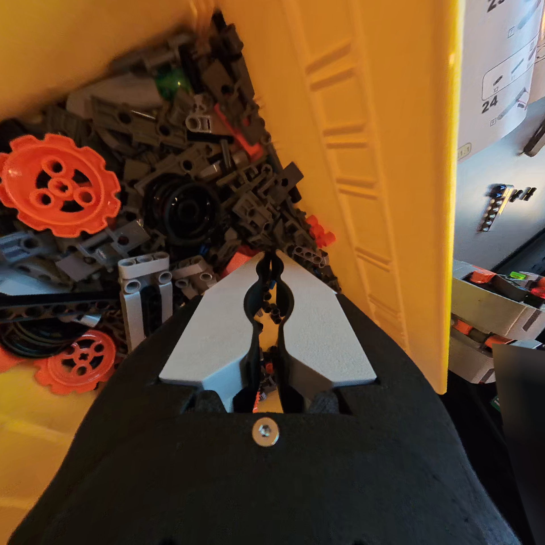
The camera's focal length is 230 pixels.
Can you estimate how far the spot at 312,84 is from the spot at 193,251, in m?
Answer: 0.101 m.
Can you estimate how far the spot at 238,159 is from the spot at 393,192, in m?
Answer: 0.087 m.
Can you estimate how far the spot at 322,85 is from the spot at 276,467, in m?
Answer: 0.118 m.
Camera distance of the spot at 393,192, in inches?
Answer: 3.7 in.
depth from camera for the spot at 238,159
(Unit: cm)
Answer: 13.4 cm.
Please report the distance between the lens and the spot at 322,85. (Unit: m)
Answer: 0.087 m.
